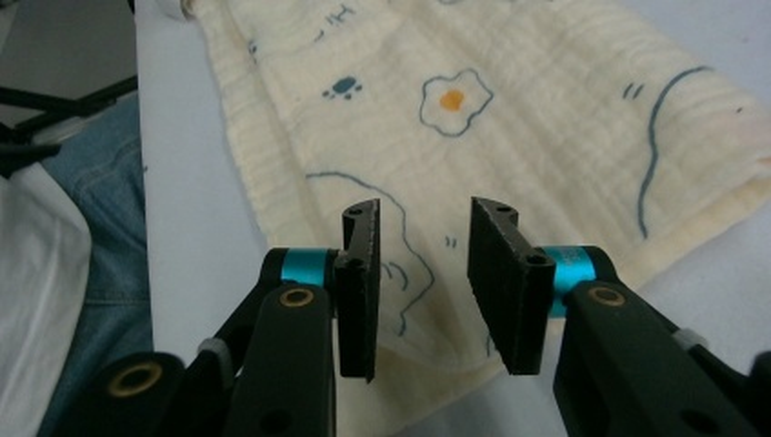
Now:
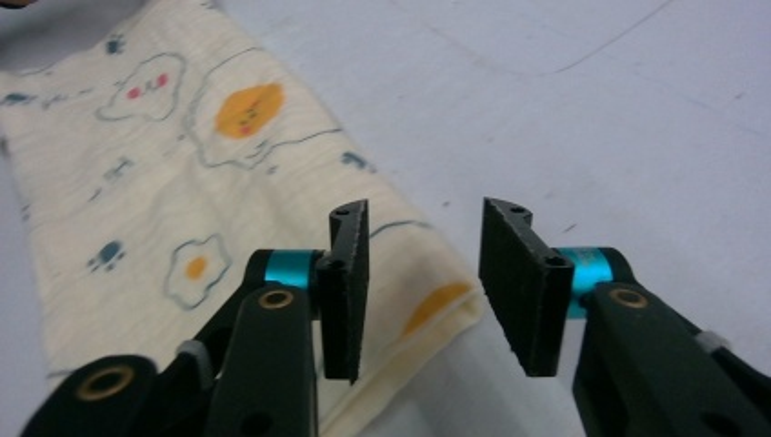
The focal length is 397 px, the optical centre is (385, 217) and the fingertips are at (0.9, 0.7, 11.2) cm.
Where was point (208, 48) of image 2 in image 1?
out of view
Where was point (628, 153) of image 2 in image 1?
out of view
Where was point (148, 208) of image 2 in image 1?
[378, 50]
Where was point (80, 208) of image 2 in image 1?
[306, 46]
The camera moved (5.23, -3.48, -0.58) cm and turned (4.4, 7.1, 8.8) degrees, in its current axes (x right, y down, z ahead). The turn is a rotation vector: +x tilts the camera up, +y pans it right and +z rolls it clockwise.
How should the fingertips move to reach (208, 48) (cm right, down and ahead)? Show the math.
Match in image 1: out of view, so can't triangulate
Depth by eye ≈ 24.3 cm
Right of the camera ≈ -10.9 cm
Down from the camera ≈ -10.5 cm
From the fingertips = (right, down, depth) - fingertips = (-10.9, -10.5, 24.3) - (0.9, 0.7, 11.2) = (-11.8, -11.2, 13.1) cm
If I closed now, would that point be between the fingertips? no
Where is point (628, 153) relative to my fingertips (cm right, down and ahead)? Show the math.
Match in image 1: out of view, so can't triangulate
Depth by eye ≈ 14.4 cm
Right of the camera = (x - centre x) · depth / focal length = (628 - 385) · 14.4 / 397 = 8.8 cm
Down from the camera = (y - centre y) · depth / focal length = (153 - 217) · 14.4 / 397 = -2.3 cm
From the fingertips = (right, down, depth) - fingertips = (8.8, -2.3, 14.4) - (0.9, 0.7, 11.2) = (7.9, -3.0, 3.2) cm
If I closed now, would that point be between the fingertips? no
